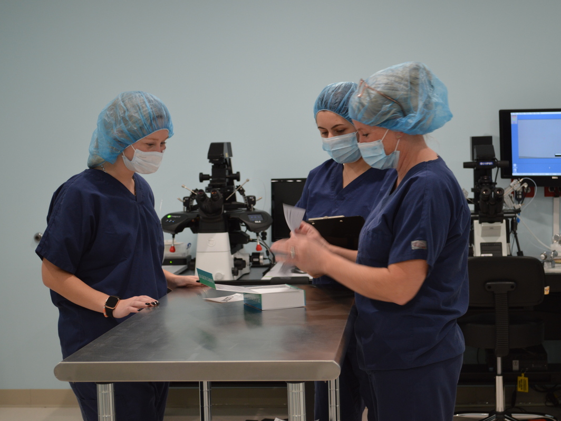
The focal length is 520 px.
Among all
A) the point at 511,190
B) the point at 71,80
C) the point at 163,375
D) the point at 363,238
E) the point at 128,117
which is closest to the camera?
the point at 163,375

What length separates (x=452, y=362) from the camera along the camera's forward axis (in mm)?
1354

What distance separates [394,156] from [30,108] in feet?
9.67

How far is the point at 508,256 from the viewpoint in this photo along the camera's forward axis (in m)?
2.44

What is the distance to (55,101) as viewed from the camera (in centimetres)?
350

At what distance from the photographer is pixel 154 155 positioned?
69.0 inches

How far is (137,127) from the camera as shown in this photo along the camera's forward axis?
1698 mm

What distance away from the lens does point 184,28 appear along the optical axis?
11.2 feet

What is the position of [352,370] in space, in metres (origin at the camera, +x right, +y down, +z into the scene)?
(0.24, 0.52, 1.70)

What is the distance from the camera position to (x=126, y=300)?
1542mm

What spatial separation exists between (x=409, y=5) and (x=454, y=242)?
2.45 meters

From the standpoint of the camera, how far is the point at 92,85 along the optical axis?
3.49 metres

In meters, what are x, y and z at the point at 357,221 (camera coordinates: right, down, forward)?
(0.25, 0.03, 1.66)

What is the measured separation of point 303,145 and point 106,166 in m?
1.86

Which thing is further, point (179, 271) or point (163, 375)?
point (179, 271)

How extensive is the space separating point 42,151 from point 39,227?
0.51 m

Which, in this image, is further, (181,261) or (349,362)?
(181,261)

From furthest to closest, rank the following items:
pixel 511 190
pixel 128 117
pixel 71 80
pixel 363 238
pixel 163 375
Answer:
1. pixel 71 80
2. pixel 511 190
3. pixel 128 117
4. pixel 363 238
5. pixel 163 375

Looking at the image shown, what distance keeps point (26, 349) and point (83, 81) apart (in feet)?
6.12

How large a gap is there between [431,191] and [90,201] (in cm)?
101

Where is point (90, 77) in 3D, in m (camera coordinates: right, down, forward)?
(-1.26, -0.88, 3.49)

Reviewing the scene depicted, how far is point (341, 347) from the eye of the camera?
3.73ft

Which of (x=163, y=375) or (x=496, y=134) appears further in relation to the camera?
(x=496, y=134)
